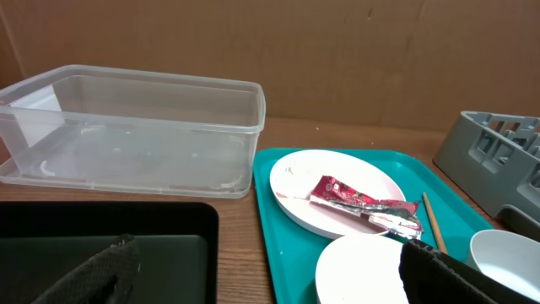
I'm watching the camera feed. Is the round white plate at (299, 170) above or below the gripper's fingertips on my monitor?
The round white plate at (299, 170) appears above the gripper's fingertips in the photo.
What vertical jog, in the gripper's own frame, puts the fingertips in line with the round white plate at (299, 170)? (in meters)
You'd move 0.136 meters down.
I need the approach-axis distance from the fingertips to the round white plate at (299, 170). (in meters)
About 0.294 meters, forward only.
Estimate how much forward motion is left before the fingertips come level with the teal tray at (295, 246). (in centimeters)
Estimated 15.7 centimeters.
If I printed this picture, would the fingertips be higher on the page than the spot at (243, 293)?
Yes.
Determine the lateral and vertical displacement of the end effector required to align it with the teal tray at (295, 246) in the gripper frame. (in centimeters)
Move 2.8 centimeters right and 15.5 centimeters down.
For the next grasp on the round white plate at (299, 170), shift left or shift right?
Right, that's it.
